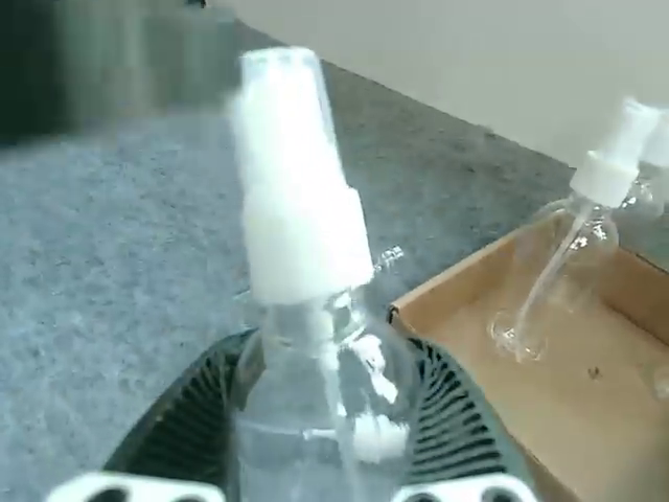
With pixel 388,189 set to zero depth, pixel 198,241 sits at -61 mm.
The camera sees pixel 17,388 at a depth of 237 mm.
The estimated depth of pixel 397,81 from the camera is 521 mm.
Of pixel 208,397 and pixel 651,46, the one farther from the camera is pixel 651,46.
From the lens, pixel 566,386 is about 261 mm away.
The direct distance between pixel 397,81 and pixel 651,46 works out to 242 mm.
